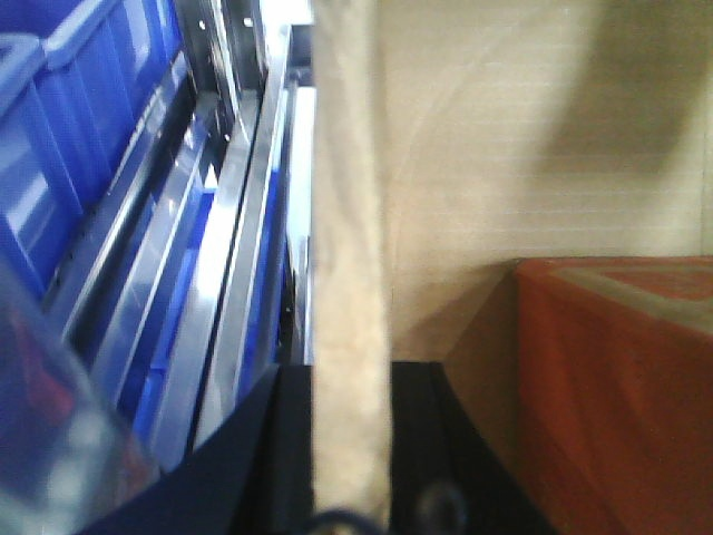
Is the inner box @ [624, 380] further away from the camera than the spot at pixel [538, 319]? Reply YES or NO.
NO

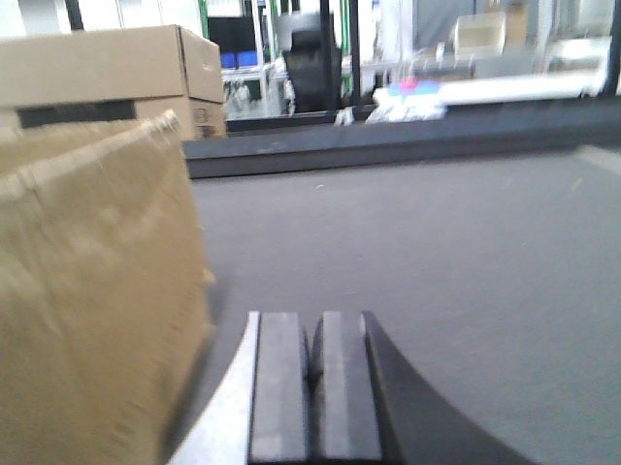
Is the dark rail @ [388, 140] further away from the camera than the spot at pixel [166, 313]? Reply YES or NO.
YES

